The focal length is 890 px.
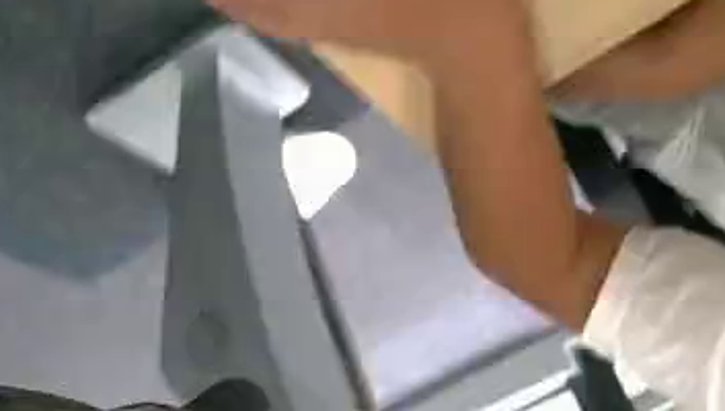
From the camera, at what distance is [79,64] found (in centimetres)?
146.7

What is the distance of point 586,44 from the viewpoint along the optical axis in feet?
1.954

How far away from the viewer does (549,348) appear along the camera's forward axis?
131.87 inches

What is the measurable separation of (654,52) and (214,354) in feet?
2.605

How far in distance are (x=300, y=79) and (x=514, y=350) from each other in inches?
80.16

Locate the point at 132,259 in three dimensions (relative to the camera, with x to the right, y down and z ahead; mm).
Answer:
(-527, 126, 2034)

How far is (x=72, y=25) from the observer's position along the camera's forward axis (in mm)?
1397

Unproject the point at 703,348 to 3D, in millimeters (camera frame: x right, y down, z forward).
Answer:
(222, 94, 575)

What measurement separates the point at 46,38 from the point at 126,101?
0.171m

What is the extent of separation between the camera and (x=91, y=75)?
4.922 feet

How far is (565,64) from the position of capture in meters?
0.606

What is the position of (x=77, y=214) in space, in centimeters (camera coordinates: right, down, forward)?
(-58.2, 2.0, 181.3)

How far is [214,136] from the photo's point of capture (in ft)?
4.479

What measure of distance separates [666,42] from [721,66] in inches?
1.65

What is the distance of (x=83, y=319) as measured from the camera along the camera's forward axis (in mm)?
2189

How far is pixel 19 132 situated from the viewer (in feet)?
5.114
